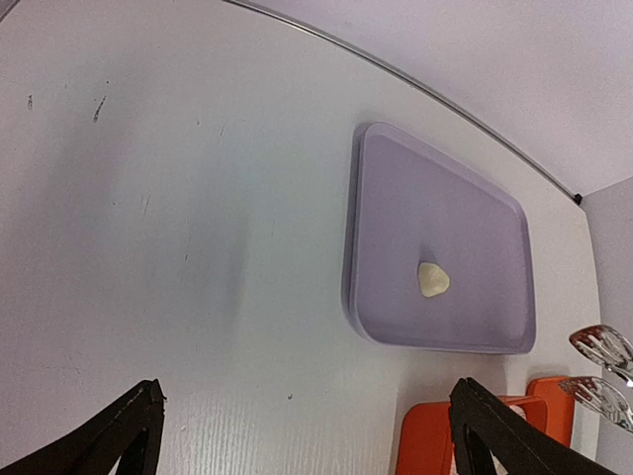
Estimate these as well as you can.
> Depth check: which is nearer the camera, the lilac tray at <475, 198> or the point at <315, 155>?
point at <315, 155>
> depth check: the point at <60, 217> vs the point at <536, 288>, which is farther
point at <536, 288>
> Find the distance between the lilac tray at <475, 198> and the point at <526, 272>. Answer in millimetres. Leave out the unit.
142
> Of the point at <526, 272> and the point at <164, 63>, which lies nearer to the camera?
point at <164, 63>
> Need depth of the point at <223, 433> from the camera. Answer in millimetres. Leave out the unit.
194
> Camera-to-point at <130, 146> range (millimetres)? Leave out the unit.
220
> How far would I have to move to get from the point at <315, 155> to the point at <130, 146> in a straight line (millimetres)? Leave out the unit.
156
